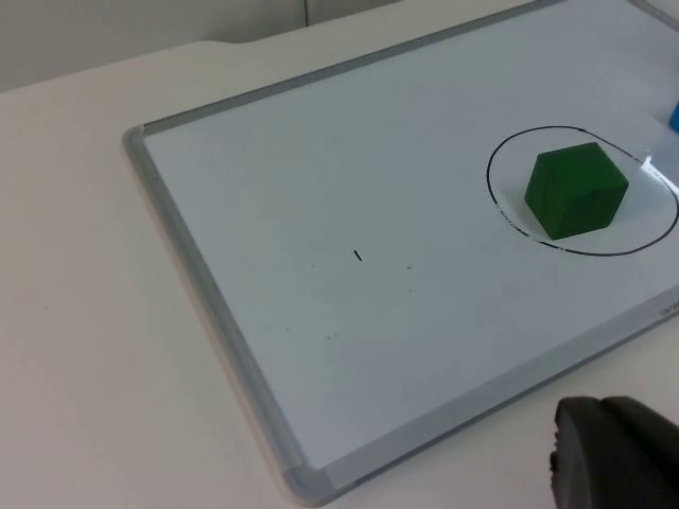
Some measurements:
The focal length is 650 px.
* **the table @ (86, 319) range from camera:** 19 in
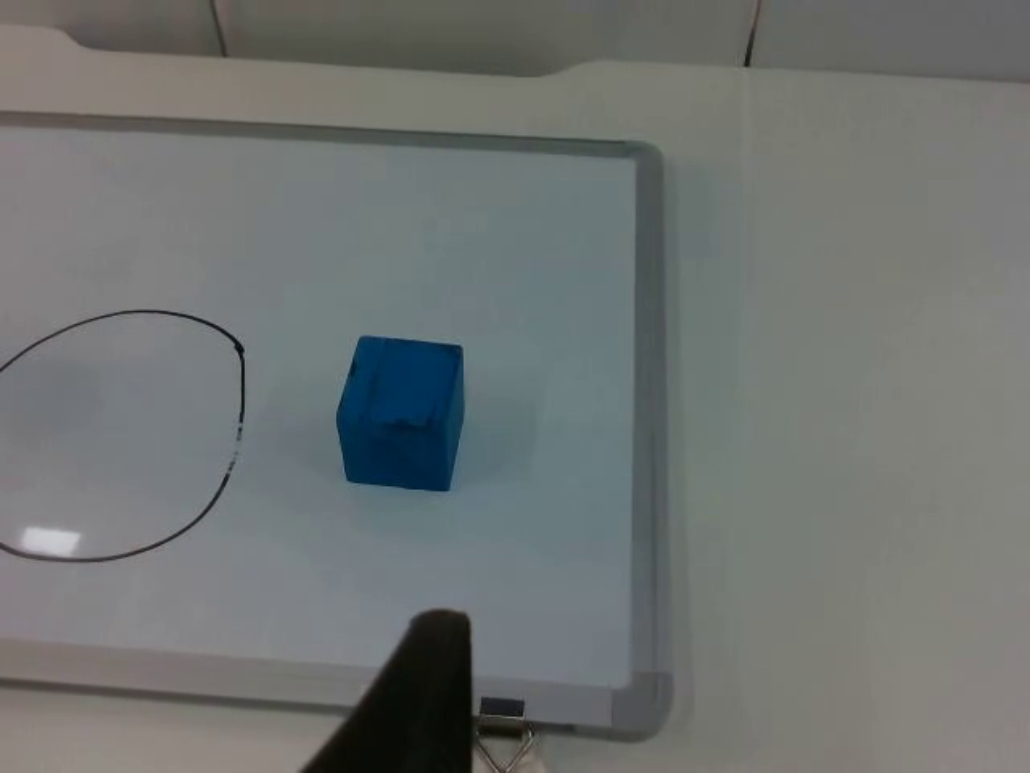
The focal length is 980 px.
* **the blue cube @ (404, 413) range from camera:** 17 in
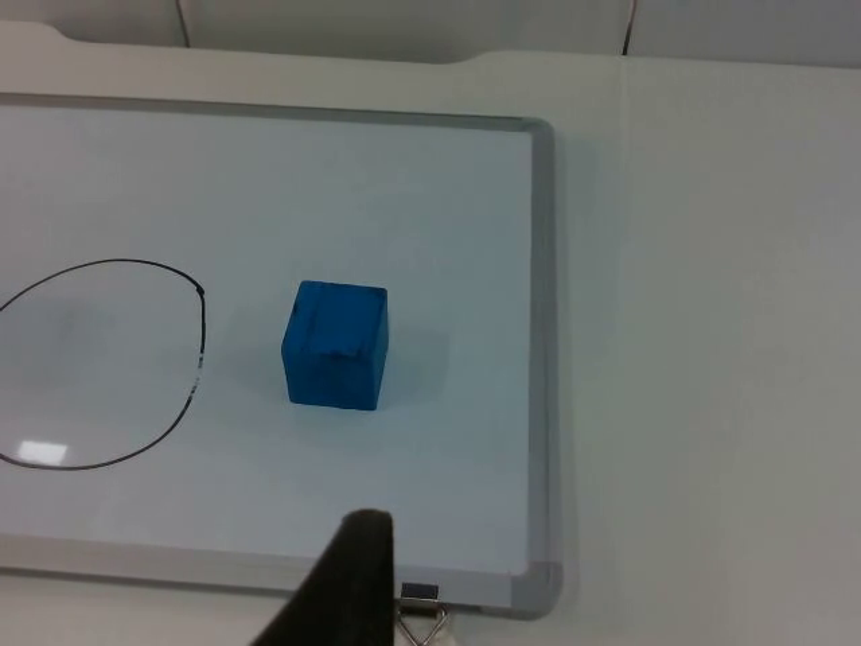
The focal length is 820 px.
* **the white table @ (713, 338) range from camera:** 20 in
